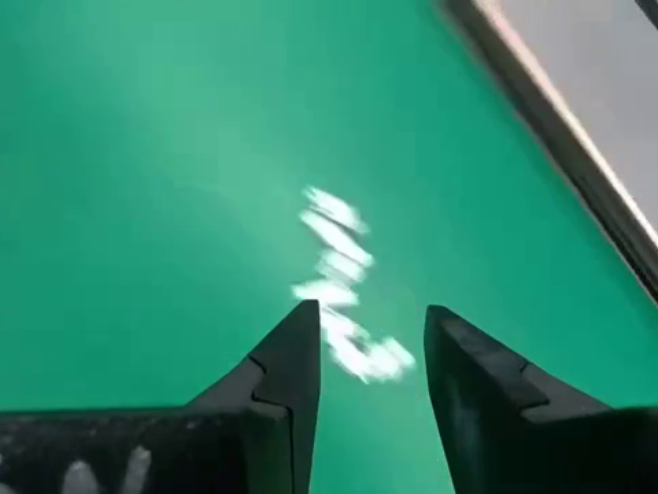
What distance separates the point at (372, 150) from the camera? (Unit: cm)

42.8

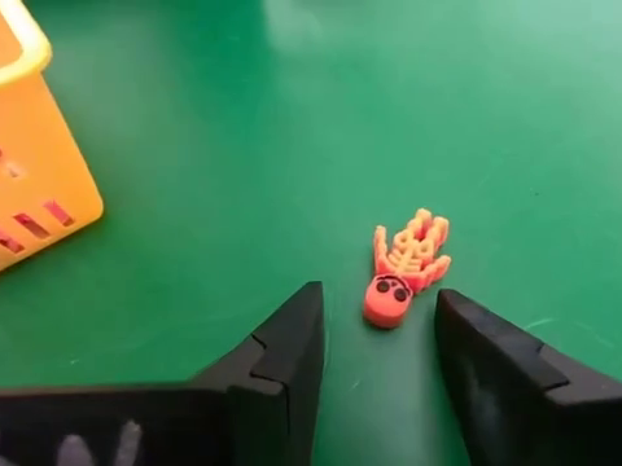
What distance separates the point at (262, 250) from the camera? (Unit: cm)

11.9

